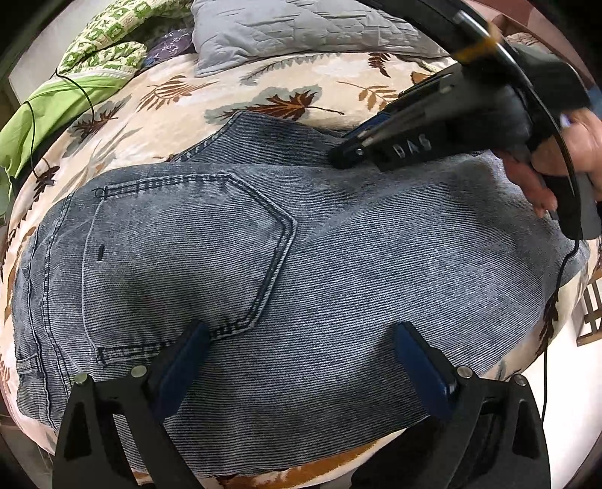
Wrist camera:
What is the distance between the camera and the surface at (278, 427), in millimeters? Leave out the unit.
87
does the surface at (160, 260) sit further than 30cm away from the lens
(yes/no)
No.
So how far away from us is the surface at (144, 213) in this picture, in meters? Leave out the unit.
0.116
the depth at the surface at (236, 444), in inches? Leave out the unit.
3.1
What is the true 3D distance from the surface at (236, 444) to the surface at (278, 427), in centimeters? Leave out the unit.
2.3
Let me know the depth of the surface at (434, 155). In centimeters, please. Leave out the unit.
8.4
